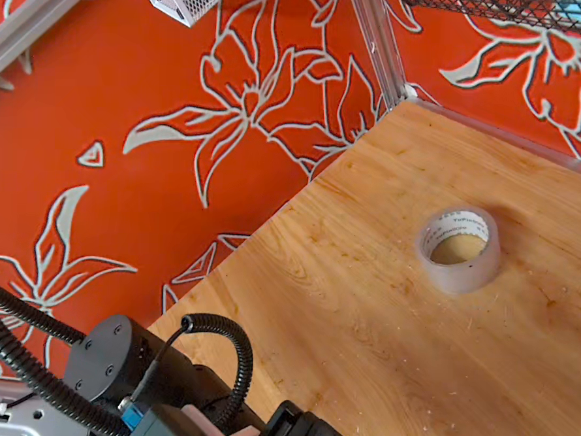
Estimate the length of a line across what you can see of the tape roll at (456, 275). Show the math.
Actual size ≈ 10.2 cm
Edges: (442, 211), (480, 286)
Size in the image = √((480 - 442)² + (286 - 211)²) = 84 px
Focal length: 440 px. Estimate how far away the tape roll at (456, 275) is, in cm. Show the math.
Depth = focal length · actual size / size in the image = 440 · 10.2 / 84 = 53.4 cm
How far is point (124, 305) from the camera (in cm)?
80.9
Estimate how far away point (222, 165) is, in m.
0.76
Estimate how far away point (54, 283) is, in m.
0.73
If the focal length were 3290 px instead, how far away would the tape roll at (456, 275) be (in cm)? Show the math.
Depth = focal length · actual size / size in the image = 3290 · 10.2 / 84 = 399.5 cm
